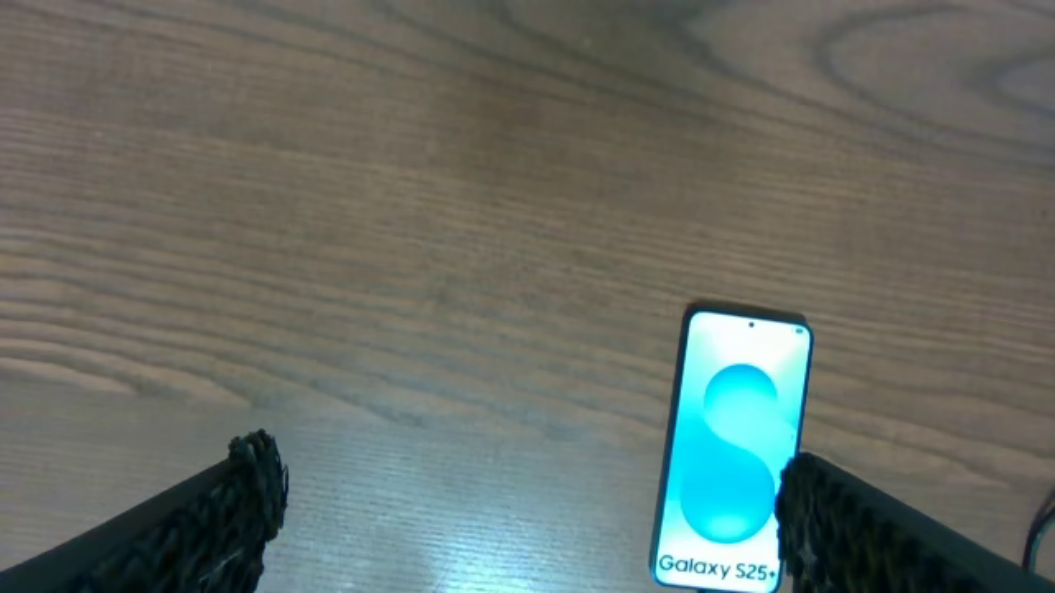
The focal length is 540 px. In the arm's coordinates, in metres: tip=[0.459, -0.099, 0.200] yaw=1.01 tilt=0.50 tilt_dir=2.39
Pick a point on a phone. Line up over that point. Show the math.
Phone: pixel (742, 379)
Going straight down, the gripper lands at: (490, 371)
Offset right in the image ≈ 0.142 m
Offset up in the image ≈ -0.005 m
Image right, in the arm's axes = (cos(yaw), sin(yaw)) = (cos(1.01), sin(1.01)) = (0.532, 0.847)
Image up, in the arm's axes = (-sin(yaw), cos(yaw)) = (-0.847, 0.532)
Move = offset right × image right + offset up × image up = 0.142 × (0.532, 0.847) + (-0.005) × (-0.847, 0.532) = (0.080, 0.118) m
Target = tip + move = (0.459, -0.099) + (0.080, 0.118) = (0.539, 0.019) m
Distance to move = √(0.080² + 0.118²) = 0.143 m
Lined up already (within 0.02 m)? 0.143 ≥ 0.02, so no
